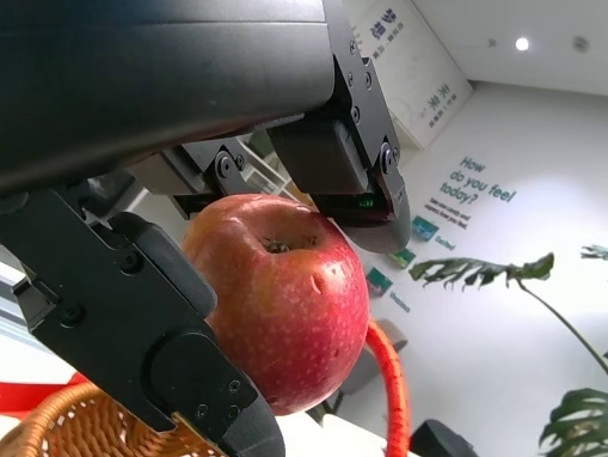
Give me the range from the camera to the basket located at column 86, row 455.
26.9 centimeters
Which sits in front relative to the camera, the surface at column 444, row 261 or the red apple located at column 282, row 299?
the red apple located at column 282, row 299
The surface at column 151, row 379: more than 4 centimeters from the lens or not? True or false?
true
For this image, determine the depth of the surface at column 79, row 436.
26.4 centimeters
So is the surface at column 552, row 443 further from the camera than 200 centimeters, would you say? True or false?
false
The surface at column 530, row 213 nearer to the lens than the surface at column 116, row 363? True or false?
false
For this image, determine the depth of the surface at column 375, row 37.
368.4 centimeters
